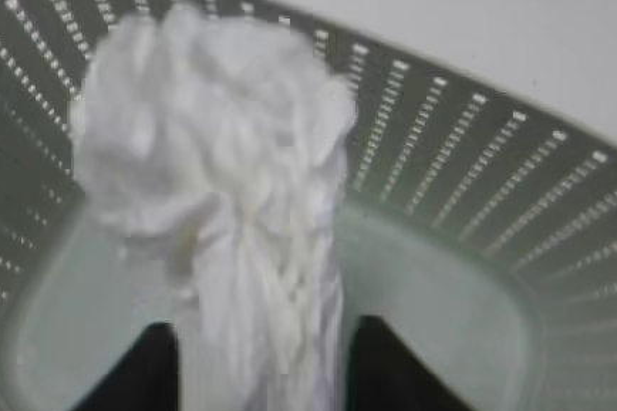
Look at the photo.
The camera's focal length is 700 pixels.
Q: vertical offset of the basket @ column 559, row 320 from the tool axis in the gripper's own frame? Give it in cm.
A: down 4.7
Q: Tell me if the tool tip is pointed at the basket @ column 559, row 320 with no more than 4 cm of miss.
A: no
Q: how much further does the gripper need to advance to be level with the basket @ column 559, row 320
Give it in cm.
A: 9.5
